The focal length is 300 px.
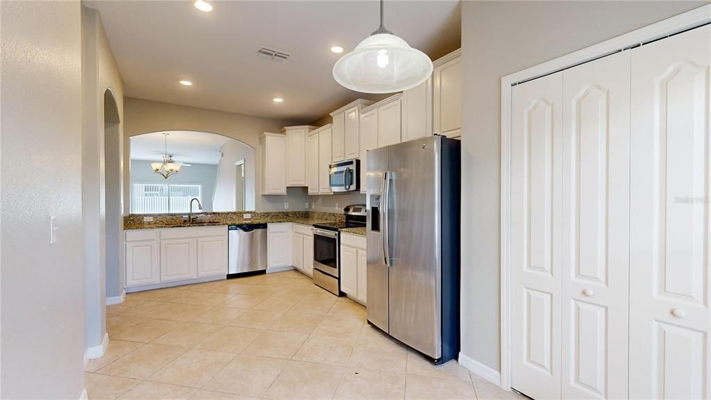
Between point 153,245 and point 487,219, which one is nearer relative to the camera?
point 487,219

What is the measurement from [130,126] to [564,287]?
5.46 m

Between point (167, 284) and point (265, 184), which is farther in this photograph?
point (265, 184)

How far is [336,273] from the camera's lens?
12.9ft

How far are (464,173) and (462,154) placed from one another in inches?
6.0

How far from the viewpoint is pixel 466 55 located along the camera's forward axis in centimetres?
224

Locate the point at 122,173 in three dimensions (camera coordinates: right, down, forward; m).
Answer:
(-2.96, -0.33, 3.80)

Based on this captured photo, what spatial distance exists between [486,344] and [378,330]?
1082 millimetres

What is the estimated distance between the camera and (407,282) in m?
2.50

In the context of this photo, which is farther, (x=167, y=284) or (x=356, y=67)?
(x=167, y=284)

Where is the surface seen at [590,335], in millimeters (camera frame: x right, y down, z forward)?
(1273, 735, 1620)

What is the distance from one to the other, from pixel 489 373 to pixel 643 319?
3.33 ft

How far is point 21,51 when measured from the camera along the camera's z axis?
3.41ft

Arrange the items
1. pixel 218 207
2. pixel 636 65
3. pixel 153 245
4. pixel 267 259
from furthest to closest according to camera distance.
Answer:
1. pixel 218 207
2. pixel 267 259
3. pixel 153 245
4. pixel 636 65

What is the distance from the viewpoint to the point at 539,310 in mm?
1832

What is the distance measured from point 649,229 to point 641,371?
69 cm

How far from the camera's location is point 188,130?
15.9 feet

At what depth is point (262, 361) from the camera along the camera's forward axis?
7.72 feet

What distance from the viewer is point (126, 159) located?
434 cm

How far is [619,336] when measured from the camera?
4.98ft

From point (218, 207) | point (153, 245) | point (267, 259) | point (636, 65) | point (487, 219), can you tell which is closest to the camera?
point (636, 65)

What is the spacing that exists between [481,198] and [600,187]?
0.68 metres

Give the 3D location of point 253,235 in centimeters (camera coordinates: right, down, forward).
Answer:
(-168, 58, 491)
